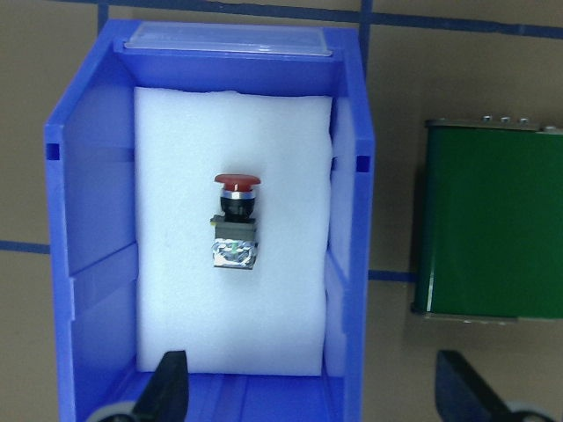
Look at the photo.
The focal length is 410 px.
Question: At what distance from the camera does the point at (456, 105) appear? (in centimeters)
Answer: Around 34.5 centimeters.

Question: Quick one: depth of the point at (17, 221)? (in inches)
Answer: Somewhere near 13.7 inches.

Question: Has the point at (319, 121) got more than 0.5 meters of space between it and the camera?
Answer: nope

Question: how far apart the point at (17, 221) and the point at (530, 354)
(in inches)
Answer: Around 18.4 inches, point to point.

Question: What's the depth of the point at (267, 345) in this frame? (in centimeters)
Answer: 36.1 centimeters from the camera.

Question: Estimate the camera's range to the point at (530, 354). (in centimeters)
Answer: Maybe 36.9 centimeters.

